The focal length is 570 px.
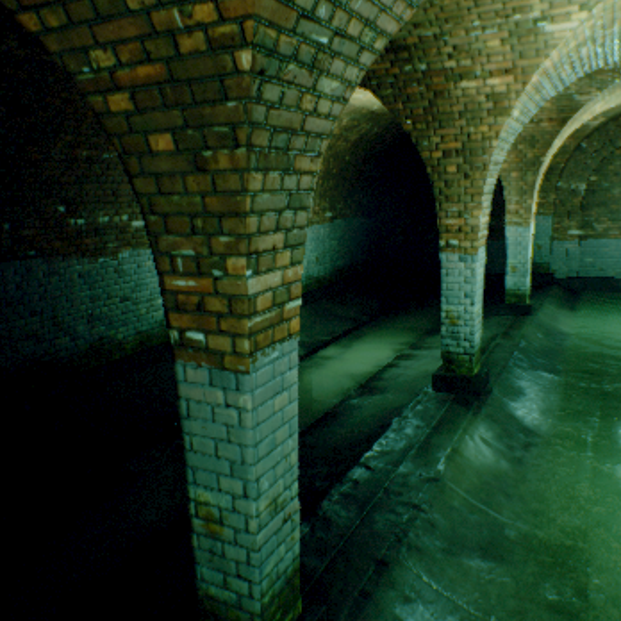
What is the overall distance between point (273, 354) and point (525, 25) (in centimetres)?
434

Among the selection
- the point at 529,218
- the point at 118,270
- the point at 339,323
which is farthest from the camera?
the point at 339,323

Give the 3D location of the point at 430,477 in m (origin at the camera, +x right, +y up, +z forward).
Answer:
(1.11, -1.53, 5.31)

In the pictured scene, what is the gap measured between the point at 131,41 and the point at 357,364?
8.49 m

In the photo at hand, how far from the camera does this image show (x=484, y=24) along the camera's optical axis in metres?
5.31

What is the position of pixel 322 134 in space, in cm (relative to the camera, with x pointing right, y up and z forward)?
(6, 88, 280)

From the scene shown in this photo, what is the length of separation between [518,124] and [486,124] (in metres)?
0.77

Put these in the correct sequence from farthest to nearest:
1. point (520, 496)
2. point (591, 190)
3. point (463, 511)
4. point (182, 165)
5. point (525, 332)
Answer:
point (591, 190) > point (525, 332) > point (520, 496) > point (463, 511) > point (182, 165)

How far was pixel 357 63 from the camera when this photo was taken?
9.07 ft

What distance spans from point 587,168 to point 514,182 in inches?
201

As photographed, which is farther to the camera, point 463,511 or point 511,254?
point 511,254

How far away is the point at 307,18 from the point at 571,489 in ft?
17.1

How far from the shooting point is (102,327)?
8324 millimetres

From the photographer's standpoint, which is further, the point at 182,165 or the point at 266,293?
the point at 266,293

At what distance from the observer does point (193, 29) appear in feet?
6.91

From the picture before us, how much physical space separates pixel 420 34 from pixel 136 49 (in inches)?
165

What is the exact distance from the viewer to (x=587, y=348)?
10.4 metres

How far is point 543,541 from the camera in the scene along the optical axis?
487cm

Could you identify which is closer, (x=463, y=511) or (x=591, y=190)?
(x=463, y=511)

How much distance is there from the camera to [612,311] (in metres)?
14.0

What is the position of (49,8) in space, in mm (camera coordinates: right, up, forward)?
(-1063, 1235, 2295)

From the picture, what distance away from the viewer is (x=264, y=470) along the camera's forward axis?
114 inches

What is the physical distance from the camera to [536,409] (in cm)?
749
